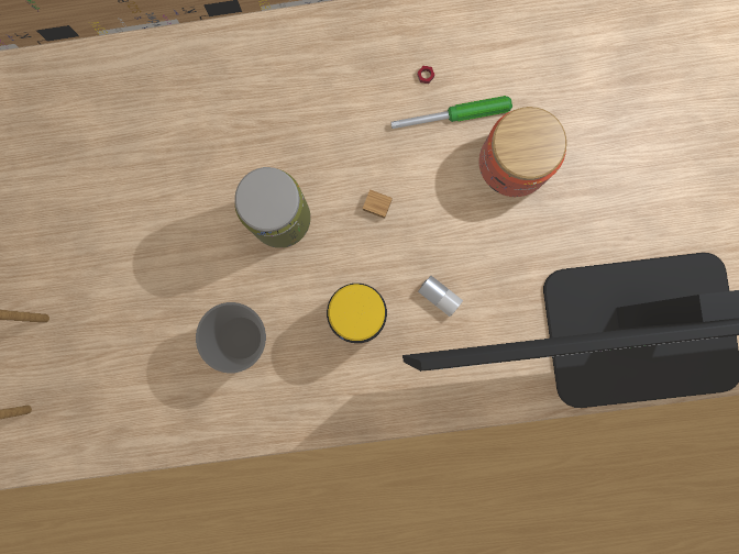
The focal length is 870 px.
(1) Identify whichever of pixel (583,422) and pixel (33,317) lies farther from the camera.
Solution: Pixel (583,422).
(2) Identify whichever of pixel (205,475) and pixel (110,37) lies farther from the camera.
Solution: Pixel (205,475).
(3) Determine whether the screwdriver at pixel (462,112) is located at a distance greater than 700 mm from the camera. Reply YES or NO.
Solution: YES
(4) Tell me how far into the scene the cup at pixel (230,338) sits, measured from the camera. Give it in mm. No need to be exact.
Solution: Somewhere near 1077 mm.
(5) Check whether the distance from the camera to pixel (98,232) is below 600 mm. Reply YES or NO.
Solution: NO
(6) Range to pixel (145,336)? Give it in mm. No need to be exact.
Solution: It's roughly 1082 mm from the lens.
(7) i need the depth for pixel (182,390)
Give it in mm. No need to be exact.
Solution: It's about 1076 mm away.
